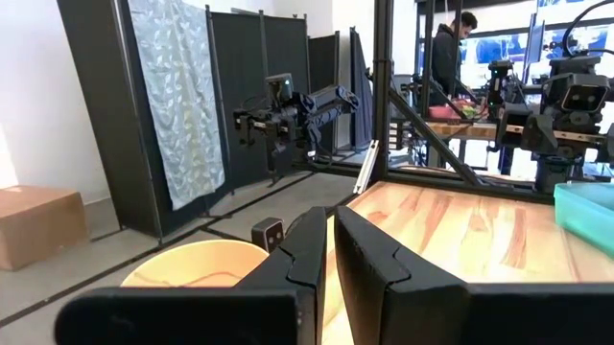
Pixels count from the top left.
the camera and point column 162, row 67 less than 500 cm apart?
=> Yes.
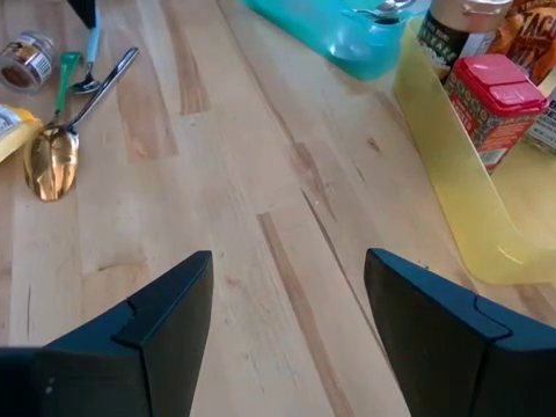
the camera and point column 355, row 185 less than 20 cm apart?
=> No.
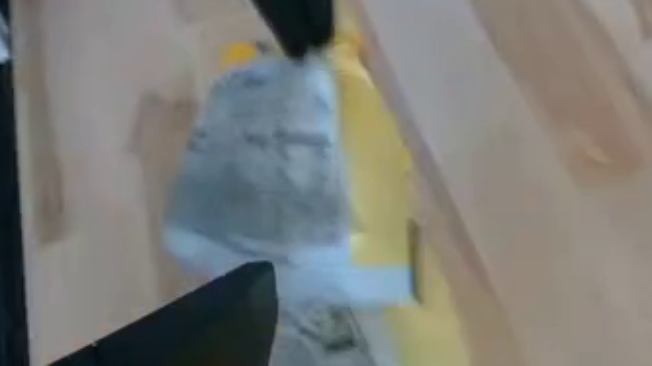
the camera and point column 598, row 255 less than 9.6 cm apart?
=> No.
